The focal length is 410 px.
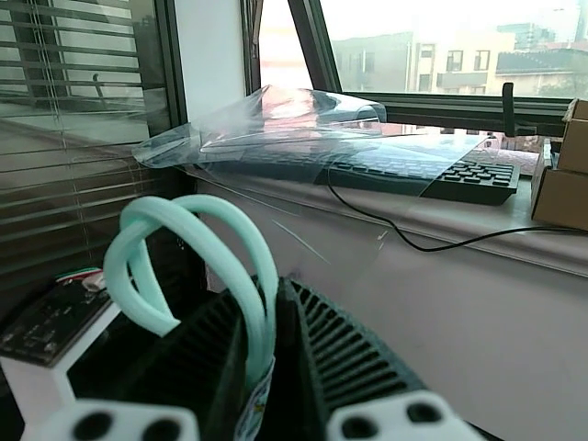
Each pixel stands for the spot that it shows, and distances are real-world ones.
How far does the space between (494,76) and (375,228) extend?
1.634 ft

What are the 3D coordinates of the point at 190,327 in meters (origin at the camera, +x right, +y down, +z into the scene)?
(-0.029, 0.027, 0.106)

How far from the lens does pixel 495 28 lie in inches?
31.97

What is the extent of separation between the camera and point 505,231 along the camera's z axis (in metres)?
0.458

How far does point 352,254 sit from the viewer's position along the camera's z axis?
61.3 centimetres

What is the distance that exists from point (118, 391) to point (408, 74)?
38.45 inches

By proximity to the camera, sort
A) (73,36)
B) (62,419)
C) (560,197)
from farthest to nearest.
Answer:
1. (73,36)
2. (560,197)
3. (62,419)

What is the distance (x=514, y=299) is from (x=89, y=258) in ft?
2.258

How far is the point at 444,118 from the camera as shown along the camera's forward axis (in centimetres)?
88.3

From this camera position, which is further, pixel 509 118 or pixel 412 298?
pixel 509 118

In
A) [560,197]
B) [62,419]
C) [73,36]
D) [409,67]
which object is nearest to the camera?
[62,419]

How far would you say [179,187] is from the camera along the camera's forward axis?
2.934ft

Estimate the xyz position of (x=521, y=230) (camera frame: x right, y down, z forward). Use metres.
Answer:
(0.235, 0.010, 0.453)

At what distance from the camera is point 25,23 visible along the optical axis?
24.13 inches

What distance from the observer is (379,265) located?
588mm

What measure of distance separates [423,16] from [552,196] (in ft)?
1.973

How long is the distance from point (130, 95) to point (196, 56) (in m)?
0.178

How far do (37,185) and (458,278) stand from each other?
656 millimetres

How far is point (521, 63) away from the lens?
808mm

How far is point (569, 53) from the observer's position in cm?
75.6

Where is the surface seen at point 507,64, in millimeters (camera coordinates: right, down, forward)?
(399, -309, 823)

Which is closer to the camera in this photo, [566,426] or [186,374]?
[186,374]

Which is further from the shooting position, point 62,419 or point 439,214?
point 439,214
